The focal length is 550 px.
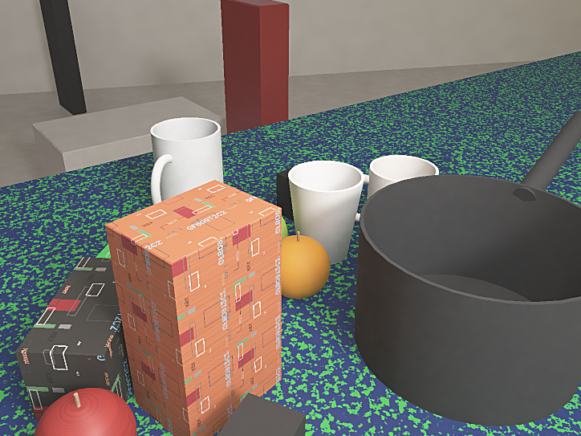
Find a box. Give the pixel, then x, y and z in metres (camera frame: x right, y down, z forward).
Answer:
[200, 305], at (-0.056, 0.054, 0.341)

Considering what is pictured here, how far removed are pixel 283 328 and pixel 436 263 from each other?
0.582 feet

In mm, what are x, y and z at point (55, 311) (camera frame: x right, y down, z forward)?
(-175, 70, 415)

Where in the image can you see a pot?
(489, 258)

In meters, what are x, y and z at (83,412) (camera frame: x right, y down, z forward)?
(-0.129, 0.120, 0.345)

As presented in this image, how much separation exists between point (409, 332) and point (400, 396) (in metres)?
0.066

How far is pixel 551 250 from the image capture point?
503 mm

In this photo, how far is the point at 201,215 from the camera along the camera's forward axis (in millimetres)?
360

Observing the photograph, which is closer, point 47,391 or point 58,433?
point 58,433

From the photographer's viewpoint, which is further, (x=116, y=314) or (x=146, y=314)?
(x=116, y=314)

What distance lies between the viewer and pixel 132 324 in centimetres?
37.6

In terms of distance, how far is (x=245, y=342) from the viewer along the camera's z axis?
39.1 centimetres

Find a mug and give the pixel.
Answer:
[184, 156]

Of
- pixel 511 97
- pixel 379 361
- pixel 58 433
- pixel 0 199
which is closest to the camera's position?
pixel 58 433

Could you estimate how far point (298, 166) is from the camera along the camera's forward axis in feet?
1.943

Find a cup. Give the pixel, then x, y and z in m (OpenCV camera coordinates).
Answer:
(326, 207), at (0.036, -0.010, 0.549)

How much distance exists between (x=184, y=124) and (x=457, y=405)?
442 millimetres

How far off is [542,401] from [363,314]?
14.5cm

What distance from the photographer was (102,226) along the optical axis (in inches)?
26.03

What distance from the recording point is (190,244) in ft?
1.078

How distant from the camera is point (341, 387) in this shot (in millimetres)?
441
